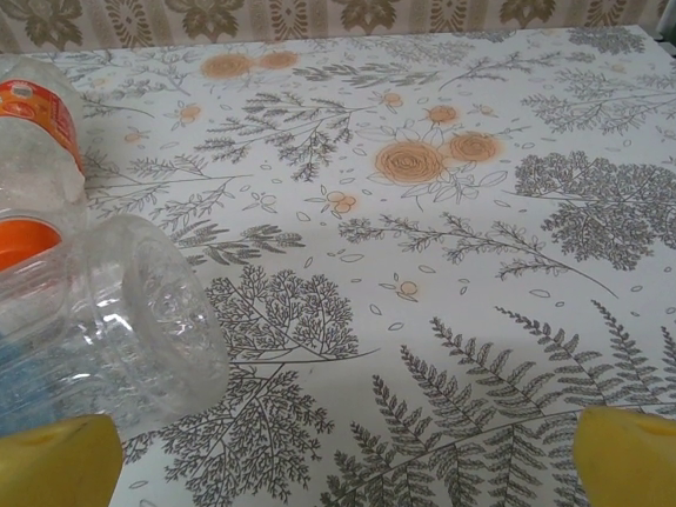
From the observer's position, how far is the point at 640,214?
0.770 ft

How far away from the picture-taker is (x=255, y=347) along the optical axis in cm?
19.3

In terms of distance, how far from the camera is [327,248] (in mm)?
228

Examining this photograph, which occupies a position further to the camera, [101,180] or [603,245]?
[101,180]

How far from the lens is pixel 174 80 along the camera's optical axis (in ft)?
1.14

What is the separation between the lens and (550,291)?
0.21 m

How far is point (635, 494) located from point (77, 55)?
456 millimetres

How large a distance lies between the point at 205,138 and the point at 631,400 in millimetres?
266

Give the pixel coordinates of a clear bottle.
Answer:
[92, 331]

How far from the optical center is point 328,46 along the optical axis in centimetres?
37.4

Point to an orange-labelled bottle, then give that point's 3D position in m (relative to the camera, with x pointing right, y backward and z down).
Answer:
[21,129], at (-0.146, -0.211, -0.057)

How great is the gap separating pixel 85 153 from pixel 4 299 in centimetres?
19.6

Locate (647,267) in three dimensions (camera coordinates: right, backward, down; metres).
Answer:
(0.145, -0.212, 0.007)

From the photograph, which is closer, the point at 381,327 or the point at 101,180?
the point at 381,327

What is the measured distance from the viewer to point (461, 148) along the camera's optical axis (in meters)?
0.28

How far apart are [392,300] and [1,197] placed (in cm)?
17.4

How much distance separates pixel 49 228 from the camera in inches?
7.84

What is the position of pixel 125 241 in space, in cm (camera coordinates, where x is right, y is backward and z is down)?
(-5.9, -12.8, -0.3)

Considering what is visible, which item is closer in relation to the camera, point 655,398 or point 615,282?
point 655,398
